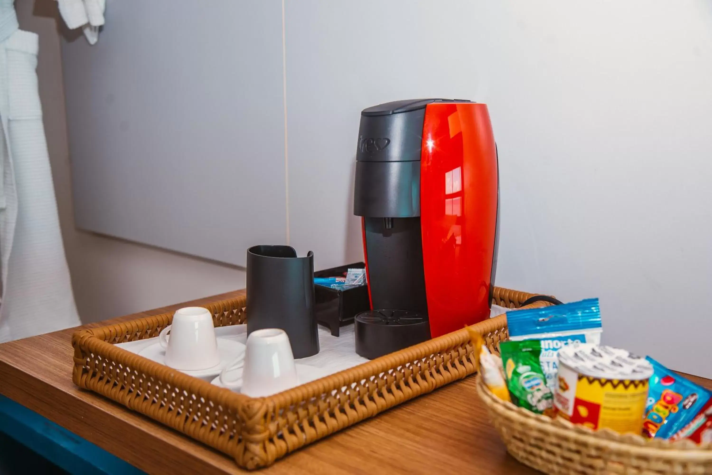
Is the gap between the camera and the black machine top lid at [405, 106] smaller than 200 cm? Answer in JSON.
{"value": true}
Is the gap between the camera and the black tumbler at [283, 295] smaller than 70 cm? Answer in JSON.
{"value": false}
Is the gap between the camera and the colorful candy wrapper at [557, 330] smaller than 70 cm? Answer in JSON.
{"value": false}
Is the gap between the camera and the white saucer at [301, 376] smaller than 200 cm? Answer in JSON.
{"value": true}
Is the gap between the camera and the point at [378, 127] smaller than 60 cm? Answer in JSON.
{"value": false}
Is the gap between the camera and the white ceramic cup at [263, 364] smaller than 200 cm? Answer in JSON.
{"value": true}
